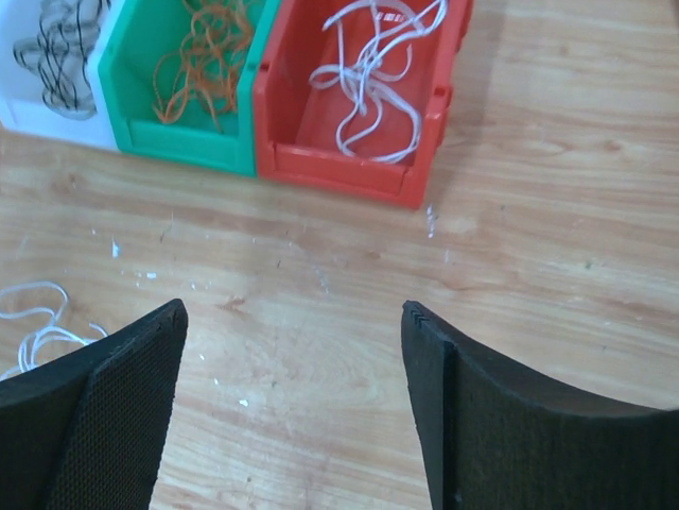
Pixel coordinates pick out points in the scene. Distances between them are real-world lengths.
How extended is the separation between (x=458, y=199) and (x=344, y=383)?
154 mm

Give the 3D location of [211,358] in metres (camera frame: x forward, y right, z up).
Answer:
(0.334, -0.095, -0.077)

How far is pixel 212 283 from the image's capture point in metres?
0.348

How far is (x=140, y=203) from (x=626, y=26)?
1.320 ft

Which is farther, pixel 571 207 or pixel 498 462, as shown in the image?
pixel 571 207

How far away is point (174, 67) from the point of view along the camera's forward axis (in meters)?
0.373

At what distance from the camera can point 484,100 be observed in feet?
1.152

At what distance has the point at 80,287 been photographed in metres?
0.364

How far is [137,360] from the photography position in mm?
104

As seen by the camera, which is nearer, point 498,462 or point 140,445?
point 498,462

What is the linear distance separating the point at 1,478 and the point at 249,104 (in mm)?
272

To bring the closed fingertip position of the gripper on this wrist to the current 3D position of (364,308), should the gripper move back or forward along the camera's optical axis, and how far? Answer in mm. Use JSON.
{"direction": "forward", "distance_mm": 178}

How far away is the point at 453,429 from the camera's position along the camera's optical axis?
3.81 inches

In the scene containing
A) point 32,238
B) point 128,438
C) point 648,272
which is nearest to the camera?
point 128,438

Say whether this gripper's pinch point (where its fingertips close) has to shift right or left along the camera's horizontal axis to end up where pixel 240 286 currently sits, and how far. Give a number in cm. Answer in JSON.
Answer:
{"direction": "left", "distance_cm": 6.1}

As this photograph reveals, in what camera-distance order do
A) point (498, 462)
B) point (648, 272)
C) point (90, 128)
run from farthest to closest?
point (90, 128) > point (648, 272) > point (498, 462)

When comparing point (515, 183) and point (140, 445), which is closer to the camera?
point (140, 445)

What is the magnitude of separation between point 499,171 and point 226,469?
11.27 inches

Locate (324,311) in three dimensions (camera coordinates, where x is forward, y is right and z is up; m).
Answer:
(0.330, -0.012, -0.041)

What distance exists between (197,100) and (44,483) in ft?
1.168

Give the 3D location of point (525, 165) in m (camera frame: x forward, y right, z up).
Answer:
(0.335, 0.133, 0.065)

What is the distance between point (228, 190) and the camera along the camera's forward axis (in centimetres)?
36.4

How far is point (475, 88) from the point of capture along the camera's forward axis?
13.95 inches

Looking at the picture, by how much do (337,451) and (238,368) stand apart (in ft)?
0.297

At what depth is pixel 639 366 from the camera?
29.4 centimetres

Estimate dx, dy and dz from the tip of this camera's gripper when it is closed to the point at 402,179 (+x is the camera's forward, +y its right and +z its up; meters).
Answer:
(0.152, 0.055, 0.068)

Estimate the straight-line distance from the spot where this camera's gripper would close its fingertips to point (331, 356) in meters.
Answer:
0.181
